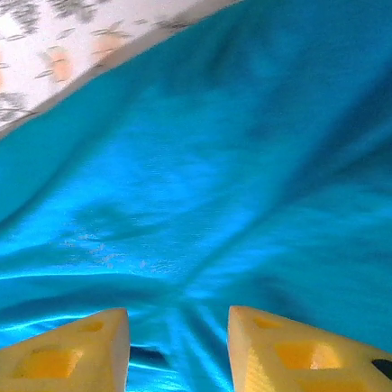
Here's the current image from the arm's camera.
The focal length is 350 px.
Project the fingertip-to-t-shirt at pixel <181, 182> vector onto the approach axis: how long is it? 58 millimeters
Q: in the gripper frame, how should the end effector translate to align with the t-shirt at pixel <181, 182>? right by 2 millimeters, then up by 16 millimeters
